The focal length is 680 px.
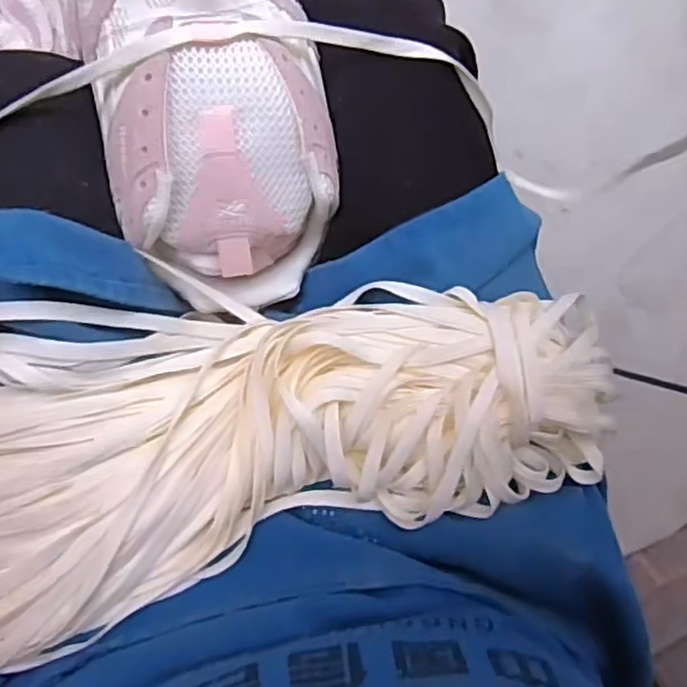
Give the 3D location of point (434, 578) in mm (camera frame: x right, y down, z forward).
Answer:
(45, 114, 349)

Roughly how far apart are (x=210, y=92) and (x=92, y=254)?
0.304ft

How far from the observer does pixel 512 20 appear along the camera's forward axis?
692 millimetres

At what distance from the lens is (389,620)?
31.2 cm

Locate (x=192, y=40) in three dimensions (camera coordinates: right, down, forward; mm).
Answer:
(-69, -139, 303)

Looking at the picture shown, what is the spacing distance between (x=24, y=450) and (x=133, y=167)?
0.463 ft

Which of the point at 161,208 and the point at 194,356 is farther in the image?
the point at 194,356

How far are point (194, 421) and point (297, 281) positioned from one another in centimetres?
9.3

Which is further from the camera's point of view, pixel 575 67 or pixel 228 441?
pixel 575 67

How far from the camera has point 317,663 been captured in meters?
0.288

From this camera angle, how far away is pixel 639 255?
812 mm

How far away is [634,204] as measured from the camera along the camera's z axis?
0.800m

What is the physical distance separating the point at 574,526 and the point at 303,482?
152mm

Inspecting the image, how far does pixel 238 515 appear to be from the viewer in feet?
1.149

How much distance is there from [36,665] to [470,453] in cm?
22.4

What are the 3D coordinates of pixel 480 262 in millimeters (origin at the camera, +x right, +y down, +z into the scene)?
(75, -45, 366)

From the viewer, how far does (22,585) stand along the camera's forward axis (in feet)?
1.087

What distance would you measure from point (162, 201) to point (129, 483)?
0.133 m

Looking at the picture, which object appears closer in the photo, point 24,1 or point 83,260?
point 83,260

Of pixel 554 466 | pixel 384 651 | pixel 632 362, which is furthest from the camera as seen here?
pixel 632 362

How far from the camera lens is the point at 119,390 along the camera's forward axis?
342 mm

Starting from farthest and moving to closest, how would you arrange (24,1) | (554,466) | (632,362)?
(632,362)
(24,1)
(554,466)

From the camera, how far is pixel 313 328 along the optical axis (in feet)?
1.105
